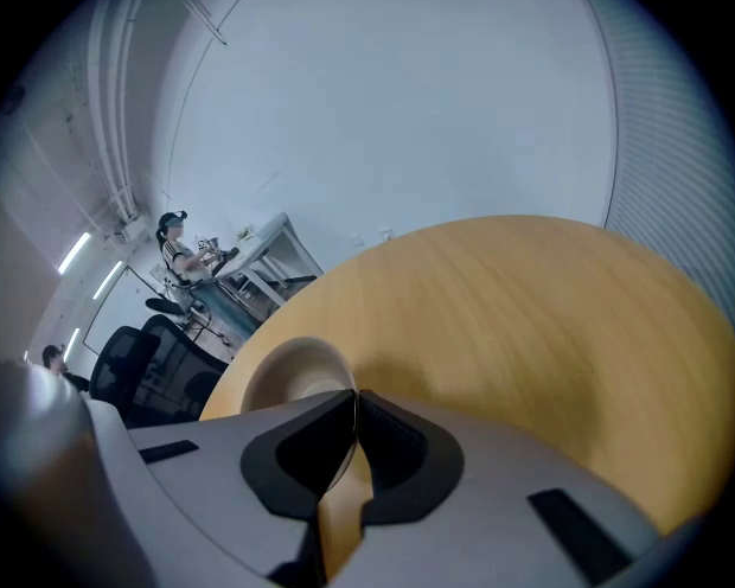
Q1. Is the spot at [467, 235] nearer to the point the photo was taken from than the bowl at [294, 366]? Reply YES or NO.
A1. NO.

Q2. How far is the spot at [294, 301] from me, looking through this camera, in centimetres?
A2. 37.5 centimetres.

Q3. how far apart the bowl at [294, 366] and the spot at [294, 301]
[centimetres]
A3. Looks like 25.7 centimetres.

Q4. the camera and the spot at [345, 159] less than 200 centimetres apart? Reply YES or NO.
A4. YES.

